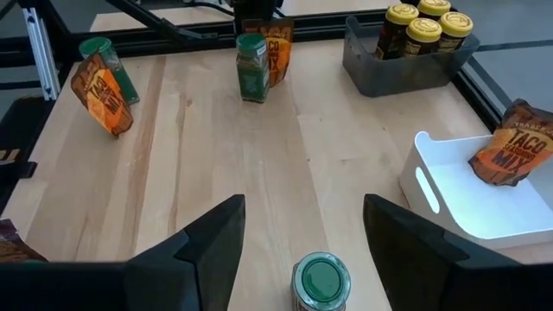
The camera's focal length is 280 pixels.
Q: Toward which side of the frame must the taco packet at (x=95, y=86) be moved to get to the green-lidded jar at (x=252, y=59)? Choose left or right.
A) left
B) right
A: B)
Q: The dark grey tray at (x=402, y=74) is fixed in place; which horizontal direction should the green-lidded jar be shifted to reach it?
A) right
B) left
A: A)
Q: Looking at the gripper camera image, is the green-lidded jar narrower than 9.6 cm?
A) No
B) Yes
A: B)
